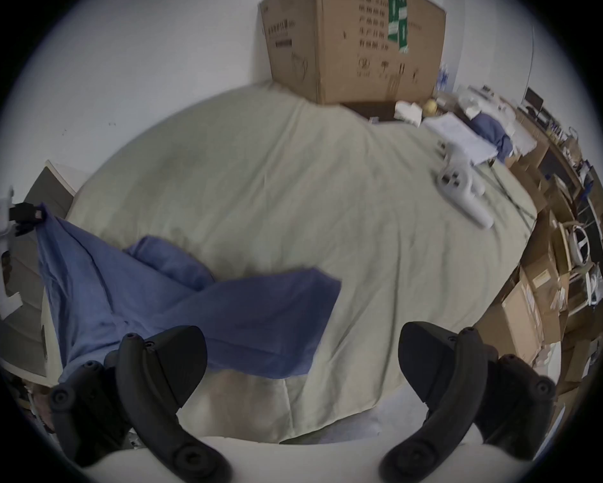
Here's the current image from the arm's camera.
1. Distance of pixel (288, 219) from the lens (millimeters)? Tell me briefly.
Maybe 234 millimetres.
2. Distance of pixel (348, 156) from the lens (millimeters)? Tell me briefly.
Maybe 295 millimetres.
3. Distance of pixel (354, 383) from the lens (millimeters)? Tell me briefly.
Maybe 135 millimetres.
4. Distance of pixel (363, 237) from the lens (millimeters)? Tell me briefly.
Maybe 215 millimetres.
